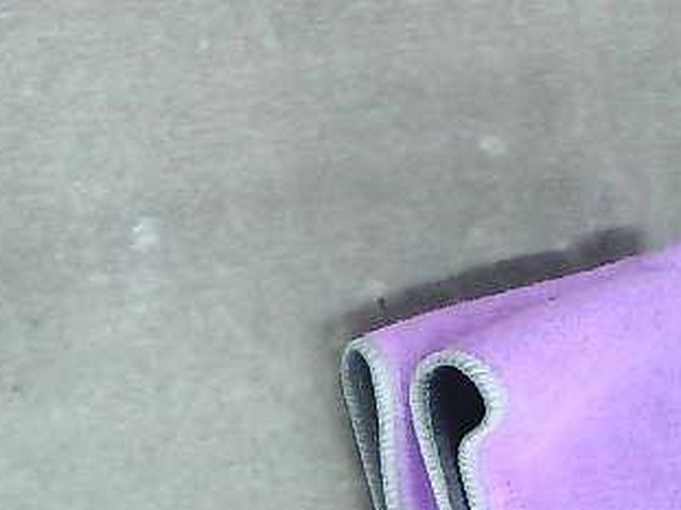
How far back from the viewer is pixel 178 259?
0.311 m

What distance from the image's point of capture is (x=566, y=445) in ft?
1.060

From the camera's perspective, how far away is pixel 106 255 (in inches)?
11.93

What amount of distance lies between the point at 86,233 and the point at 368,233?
3.68 inches

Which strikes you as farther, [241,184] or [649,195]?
[649,195]

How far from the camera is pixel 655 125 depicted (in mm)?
386

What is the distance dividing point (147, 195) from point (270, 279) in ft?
0.154

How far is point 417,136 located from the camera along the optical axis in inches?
13.78

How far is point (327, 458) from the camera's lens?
313mm

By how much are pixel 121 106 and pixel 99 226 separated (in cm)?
4.0

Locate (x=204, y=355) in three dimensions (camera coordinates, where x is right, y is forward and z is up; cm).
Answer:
(-4.2, 30.7, -3.1)

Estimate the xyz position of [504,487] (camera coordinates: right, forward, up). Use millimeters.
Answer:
(52, 313, -73)

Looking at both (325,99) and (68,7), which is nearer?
(68,7)

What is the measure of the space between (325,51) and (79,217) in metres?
0.103

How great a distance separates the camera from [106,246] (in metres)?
0.304

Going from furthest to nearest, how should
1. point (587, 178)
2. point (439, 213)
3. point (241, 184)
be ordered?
point (587, 178)
point (439, 213)
point (241, 184)

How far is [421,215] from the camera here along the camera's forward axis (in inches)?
13.54

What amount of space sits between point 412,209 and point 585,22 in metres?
0.103

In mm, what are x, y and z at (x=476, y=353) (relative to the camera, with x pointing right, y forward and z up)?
(38, 283, -28)

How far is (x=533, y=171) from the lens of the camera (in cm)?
36.3

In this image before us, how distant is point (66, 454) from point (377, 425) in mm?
99

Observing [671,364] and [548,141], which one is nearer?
[671,364]

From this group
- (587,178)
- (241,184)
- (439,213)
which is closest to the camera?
(241,184)
